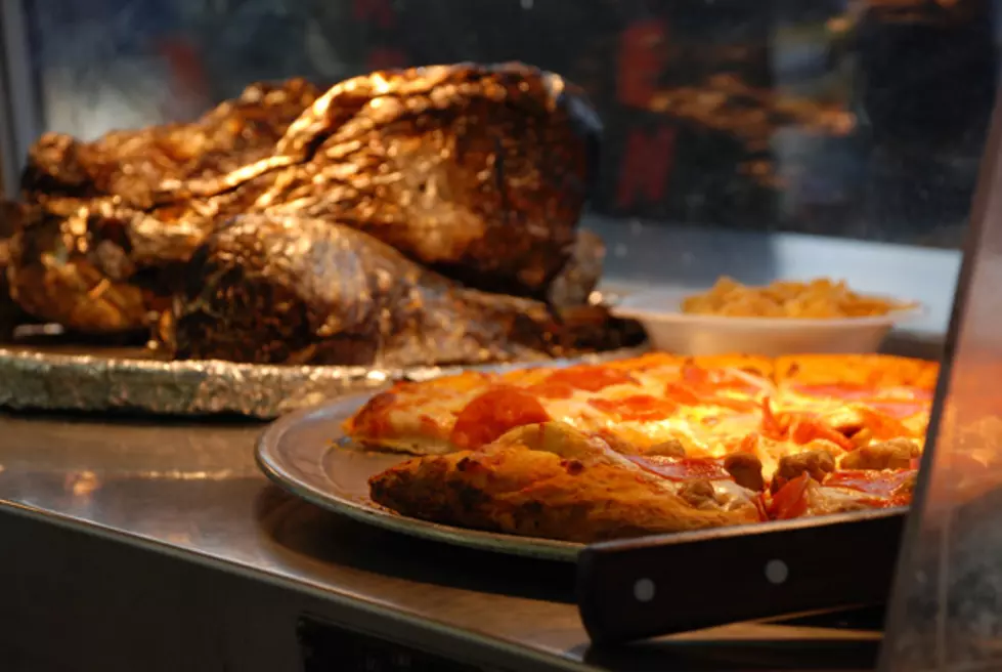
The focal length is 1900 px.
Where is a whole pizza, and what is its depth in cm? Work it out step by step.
Position in the image: (652, 444)
Opposite edges: (353, 439), (926, 423)
Span in the image = √((926 - 353)² + (439 - 423)²) = 573 px
Real span ≈ 26.1 cm
Depth = focal length × real span / span in the image = 1900 × 26.1 / 573 = 86.5 cm
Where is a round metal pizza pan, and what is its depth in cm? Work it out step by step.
Position in the image: (348, 474)
Opposite edges: (262, 434), (572, 560)
Span in the image = √((572 - 262)² + (560 - 434)²) = 335 px
Real span ≈ 15.2 cm
Depth = focal length × real span / span in the image = 1900 × 15.2 / 335 = 86.2 cm
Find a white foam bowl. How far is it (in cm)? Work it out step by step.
Position in the image: (751, 329)
Opposite edges: (613, 310), (920, 313)
Span in the image = √((920 - 613)² + (313 - 310)²) = 307 px
Real span ≈ 18.1 cm
Depth = focal length × real span / span in the image = 1900 × 18.1 / 307 = 112.0 cm
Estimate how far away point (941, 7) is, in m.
1.21
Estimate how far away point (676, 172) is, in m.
1.38
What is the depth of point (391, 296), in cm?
109.4
